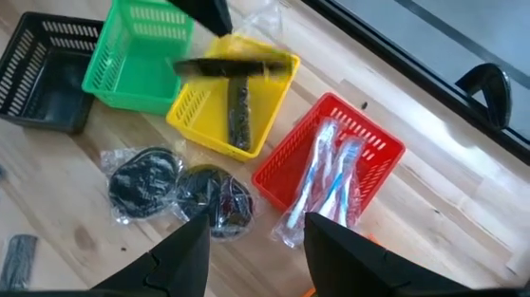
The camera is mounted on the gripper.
To tow the green basket at (132, 80) further from the centre of the photo, which side of it should the rope be tied to, left or right?
Answer:
left
Which way should the green basket at (132, 80) slide to reach the farther side edge of the photo, right or left?
Answer:
right
